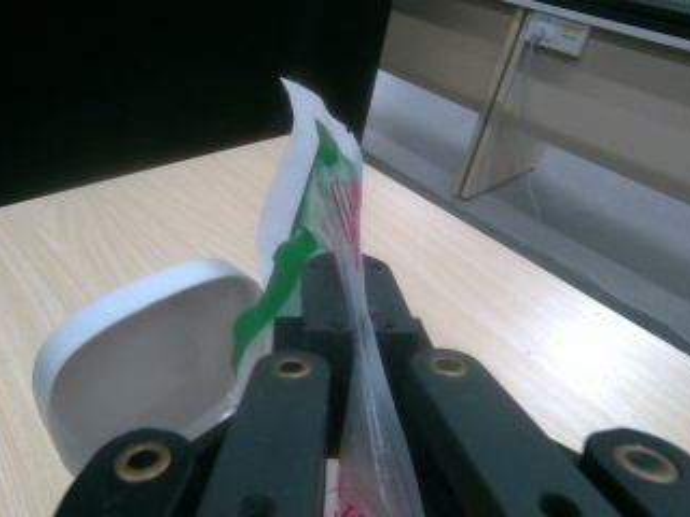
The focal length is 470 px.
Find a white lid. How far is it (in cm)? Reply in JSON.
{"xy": [134, 371], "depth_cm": 14.0}
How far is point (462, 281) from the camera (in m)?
0.435
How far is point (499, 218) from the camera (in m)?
1.699
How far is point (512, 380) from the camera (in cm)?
34.9
